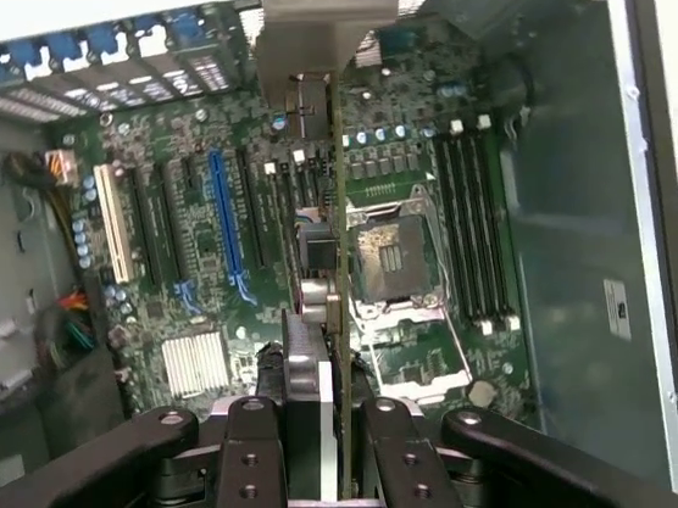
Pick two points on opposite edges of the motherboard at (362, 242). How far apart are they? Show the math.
Actual span ≈ 30.4 cm
Endpoints: (104, 297), (505, 213)
Span in the image = √((505 - 104)² + (297 - 213)²) = 410 px
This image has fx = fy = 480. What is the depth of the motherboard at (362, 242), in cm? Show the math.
Distance from the camera = focal length × actual span / span in the image = 480 × 30.4 / 410 = 35.6 cm
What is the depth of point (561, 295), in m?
0.300
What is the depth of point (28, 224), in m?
0.315
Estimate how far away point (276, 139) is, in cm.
35.4
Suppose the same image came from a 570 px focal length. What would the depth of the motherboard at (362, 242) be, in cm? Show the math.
Distance from the camera = focal length × actual span / span in the image = 570 × 30.4 / 410 = 42.3 cm
